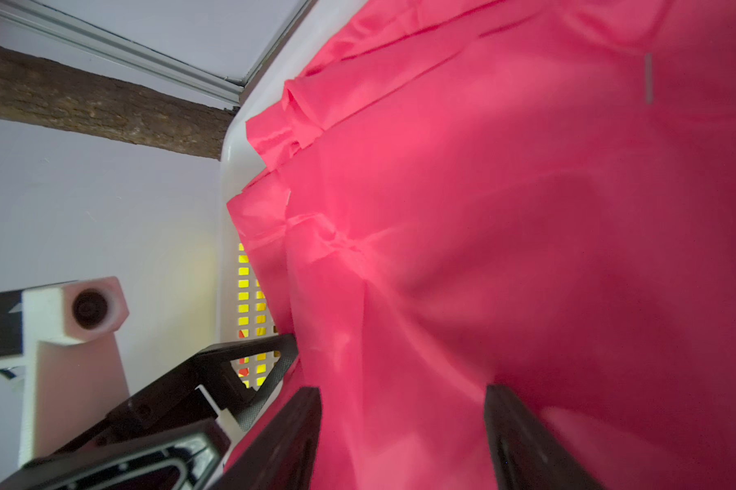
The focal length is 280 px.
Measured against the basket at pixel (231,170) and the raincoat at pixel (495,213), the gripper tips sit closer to the raincoat.
